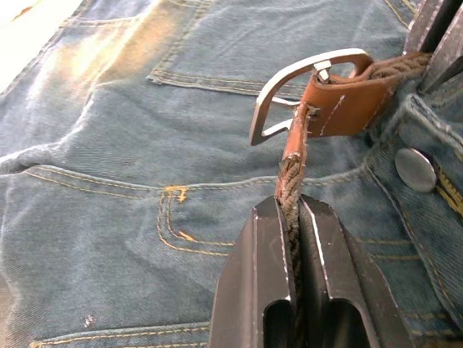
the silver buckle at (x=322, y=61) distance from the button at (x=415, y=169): 4.9 cm.
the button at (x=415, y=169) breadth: 1.9 cm.
